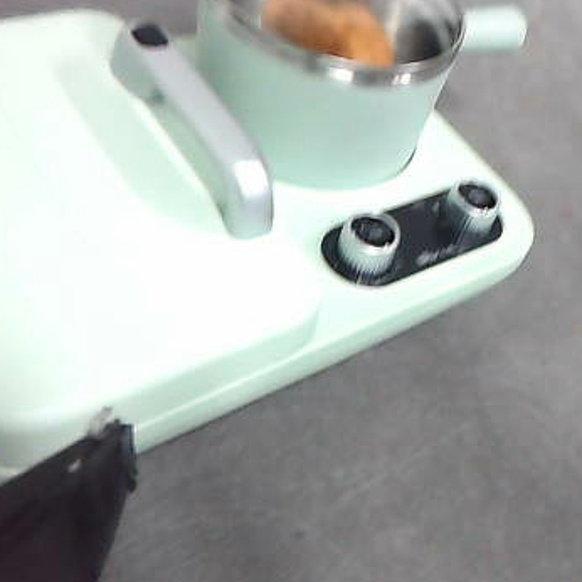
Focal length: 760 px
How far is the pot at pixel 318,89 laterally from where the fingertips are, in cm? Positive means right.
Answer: -4.3
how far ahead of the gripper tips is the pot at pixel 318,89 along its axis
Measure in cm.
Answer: 31.3
